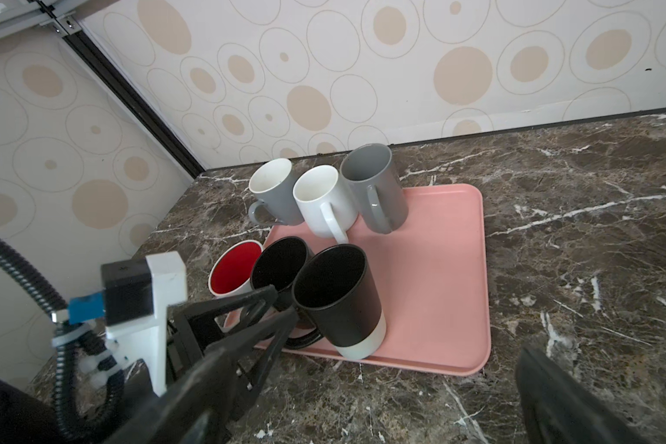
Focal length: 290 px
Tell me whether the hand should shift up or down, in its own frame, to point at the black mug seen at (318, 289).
Down.

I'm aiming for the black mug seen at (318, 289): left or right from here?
Left.

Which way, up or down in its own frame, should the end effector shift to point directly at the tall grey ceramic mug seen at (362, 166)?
Down.

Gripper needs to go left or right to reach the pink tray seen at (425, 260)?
Right.

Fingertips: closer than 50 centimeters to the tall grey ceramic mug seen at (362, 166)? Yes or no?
Yes.

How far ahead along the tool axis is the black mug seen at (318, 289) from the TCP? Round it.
Approx. 8 inches.

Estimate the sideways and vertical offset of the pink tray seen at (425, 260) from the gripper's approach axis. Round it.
3 inches right and 7 inches down.

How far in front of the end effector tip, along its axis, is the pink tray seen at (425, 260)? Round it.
Approx. 11 inches.

